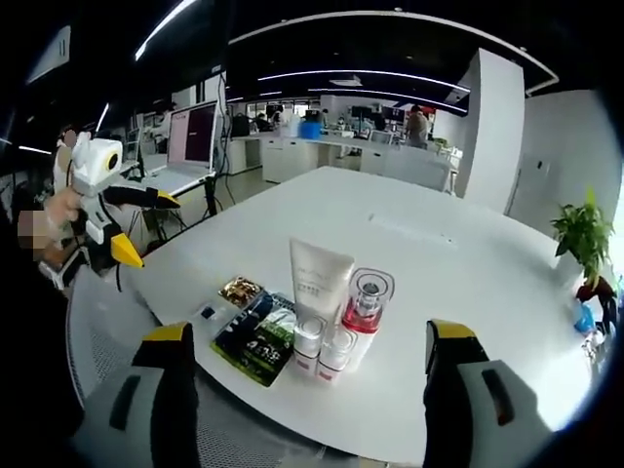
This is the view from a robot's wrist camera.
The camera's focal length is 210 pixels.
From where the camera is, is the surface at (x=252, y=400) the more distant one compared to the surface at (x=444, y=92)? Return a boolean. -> false
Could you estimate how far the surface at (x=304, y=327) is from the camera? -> 17.6 centimetres or so.
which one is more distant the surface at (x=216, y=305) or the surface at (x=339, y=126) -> My answer is the surface at (x=339, y=126).
